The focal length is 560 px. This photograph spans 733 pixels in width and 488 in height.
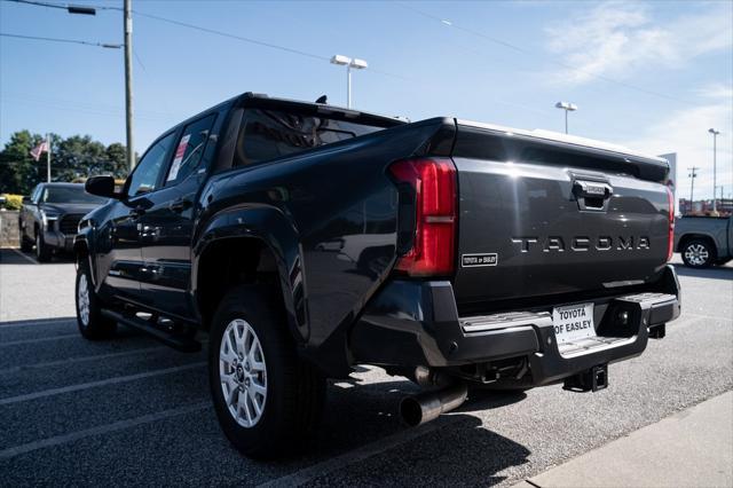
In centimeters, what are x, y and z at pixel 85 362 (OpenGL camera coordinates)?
(-239, -101, -473)

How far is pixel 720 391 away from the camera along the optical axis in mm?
3975

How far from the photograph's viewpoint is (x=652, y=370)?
4488 mm

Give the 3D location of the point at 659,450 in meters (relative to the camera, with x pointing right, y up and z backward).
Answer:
(1.55, -1.09, -2.94)

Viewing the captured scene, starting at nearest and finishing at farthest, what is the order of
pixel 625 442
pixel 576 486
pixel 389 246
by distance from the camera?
pixel 389 246 → pixel 576 486 → pixel 625 442

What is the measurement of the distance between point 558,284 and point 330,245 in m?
1.03

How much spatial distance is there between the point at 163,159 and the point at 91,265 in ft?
5.48

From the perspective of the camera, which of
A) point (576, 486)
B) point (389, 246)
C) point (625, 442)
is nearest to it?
point (389, 246)

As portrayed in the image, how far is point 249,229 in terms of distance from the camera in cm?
277

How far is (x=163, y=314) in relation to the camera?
4.11 m

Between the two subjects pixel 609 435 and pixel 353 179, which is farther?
pixel 609 435

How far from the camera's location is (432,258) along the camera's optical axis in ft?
6.57

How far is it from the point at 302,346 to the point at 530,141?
4.28 ft

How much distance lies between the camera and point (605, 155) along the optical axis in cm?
265

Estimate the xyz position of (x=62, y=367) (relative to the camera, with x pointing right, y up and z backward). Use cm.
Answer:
(-249, -101, -456)

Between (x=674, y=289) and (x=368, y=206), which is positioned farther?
(x=674, y=289)

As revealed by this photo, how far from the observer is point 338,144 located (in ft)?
7.80

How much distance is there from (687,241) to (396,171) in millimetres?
14285

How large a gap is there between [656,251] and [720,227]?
40.9ft

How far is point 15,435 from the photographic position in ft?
10.1

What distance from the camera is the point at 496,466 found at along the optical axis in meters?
2.72

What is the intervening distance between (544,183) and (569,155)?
10.4 inches

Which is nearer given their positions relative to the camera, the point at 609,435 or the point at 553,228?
the point at 553,228
